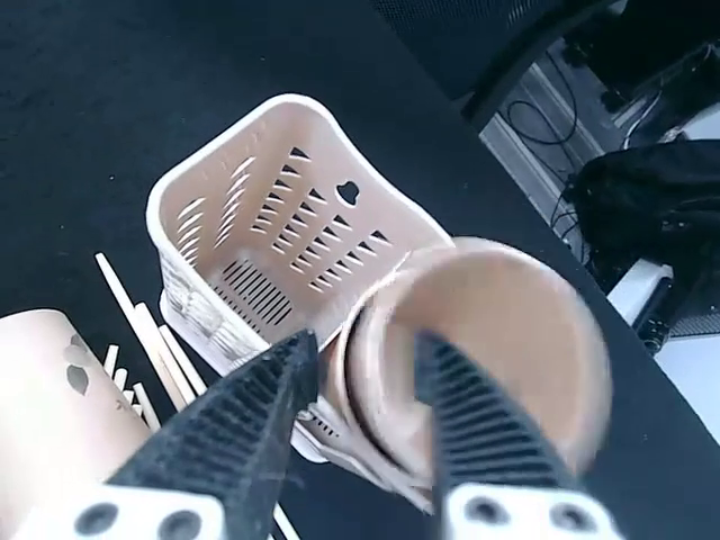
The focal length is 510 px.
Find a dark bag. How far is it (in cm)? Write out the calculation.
Position in the image: (646, 203)
Edges: (642, 147), (642, 257)
Apparent size = 257 - 147 = 110 px
Real size ≈ 22.9 cm
Depth = focal length * real size / apparent size = 510 * 22.9 / 110 = 106.2 cm
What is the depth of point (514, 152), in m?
1.10
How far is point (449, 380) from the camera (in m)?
0.11
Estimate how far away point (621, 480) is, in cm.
36.6
